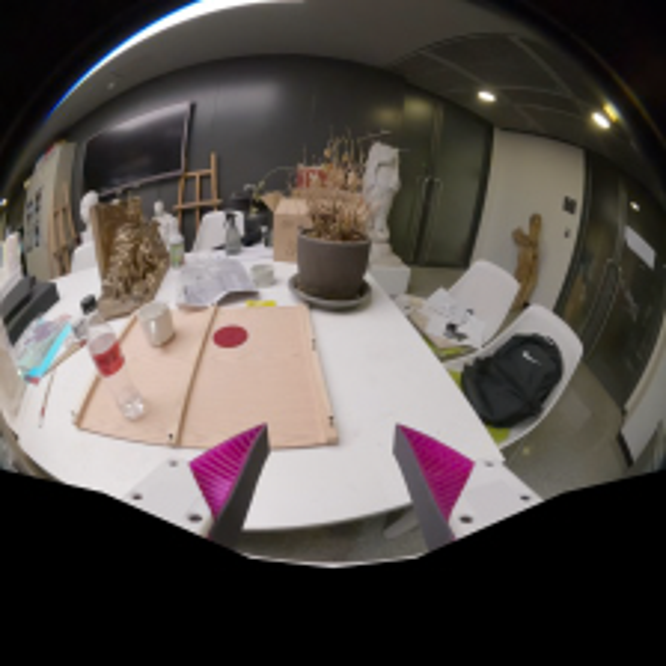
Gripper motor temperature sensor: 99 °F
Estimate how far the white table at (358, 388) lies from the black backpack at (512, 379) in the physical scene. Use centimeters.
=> Roughly 66.8 cm.
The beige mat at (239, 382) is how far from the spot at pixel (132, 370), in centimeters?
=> Roughly 28.1 cm.
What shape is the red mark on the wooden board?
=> The red mark is round.
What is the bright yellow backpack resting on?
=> The backpack is black, and it's on a white chair.
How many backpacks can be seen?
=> Just one
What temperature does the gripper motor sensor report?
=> The gripper motor sensor reports 99 °F.
